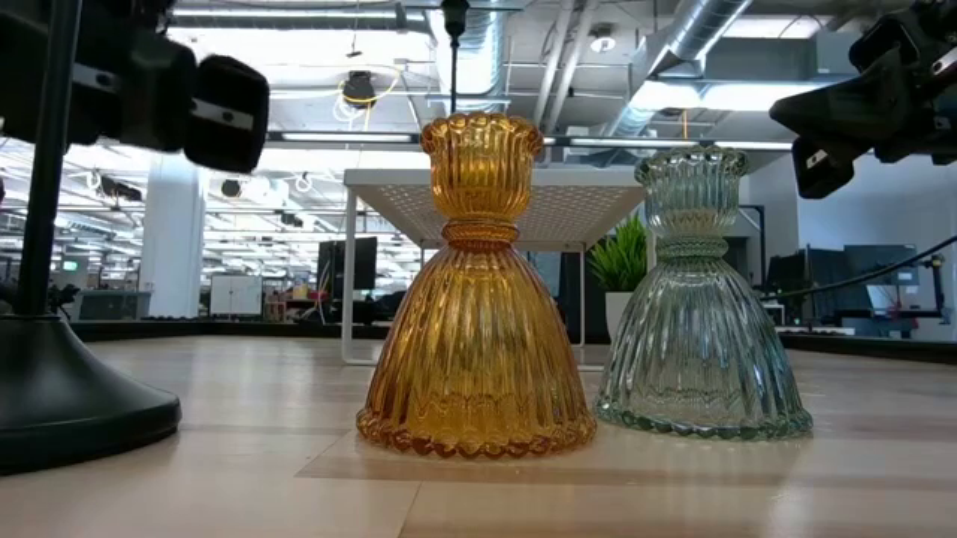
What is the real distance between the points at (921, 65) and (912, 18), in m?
0.051
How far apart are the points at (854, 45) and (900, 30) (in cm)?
3.6
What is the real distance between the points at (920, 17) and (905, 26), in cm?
0.9
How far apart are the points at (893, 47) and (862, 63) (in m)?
0.028
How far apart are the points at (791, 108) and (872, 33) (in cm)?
10.6
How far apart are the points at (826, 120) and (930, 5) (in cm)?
10.6
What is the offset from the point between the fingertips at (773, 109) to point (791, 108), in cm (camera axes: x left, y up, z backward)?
-0.9, -0.1, 0.7
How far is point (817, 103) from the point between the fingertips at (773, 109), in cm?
2.7
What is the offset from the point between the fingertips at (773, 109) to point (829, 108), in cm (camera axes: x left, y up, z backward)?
-3.1, -0.4, 1.5
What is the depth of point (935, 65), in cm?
31.9
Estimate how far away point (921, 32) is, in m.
0.355
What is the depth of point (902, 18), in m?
0.360
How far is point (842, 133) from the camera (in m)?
0.354
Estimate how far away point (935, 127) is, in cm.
33.5
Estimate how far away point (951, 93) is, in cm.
33.7
